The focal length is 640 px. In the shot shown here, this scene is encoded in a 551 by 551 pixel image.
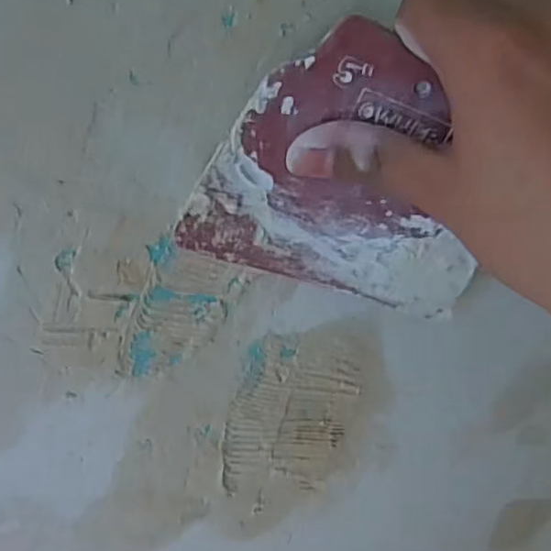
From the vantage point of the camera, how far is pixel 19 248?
0.744 ft

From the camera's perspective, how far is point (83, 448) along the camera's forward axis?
0.872 ft

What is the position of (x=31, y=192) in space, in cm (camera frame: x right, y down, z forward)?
(-8.5, -2.9, 22.1)

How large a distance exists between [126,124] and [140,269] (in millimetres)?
56

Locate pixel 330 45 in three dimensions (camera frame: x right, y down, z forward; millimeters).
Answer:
(19, -78, 213)

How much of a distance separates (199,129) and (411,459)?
0.218 metres

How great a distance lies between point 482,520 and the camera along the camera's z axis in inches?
15.24

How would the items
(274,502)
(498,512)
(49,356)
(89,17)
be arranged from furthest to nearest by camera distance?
(498,512), (274,502), (49,356), (89,17)

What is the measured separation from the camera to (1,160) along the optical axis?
0.214 m

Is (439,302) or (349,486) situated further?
(349,486)

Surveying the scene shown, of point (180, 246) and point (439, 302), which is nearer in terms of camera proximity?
point (180, 246)

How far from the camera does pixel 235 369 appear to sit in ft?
0.917

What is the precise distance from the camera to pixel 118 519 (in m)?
0.284

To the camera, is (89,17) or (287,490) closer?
(89,17)

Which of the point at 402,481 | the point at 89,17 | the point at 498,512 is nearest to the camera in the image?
the point at 89,17

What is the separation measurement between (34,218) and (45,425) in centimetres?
8.6

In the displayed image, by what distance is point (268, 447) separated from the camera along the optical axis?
303 mm

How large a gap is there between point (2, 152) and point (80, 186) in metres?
0.028

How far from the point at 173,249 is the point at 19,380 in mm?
77

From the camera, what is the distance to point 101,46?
21.3 centimetres

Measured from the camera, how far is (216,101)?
0.234 metres

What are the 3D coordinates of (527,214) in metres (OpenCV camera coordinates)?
(0.074, -0.018, 0.185)

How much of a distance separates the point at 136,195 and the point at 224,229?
0.037 meters
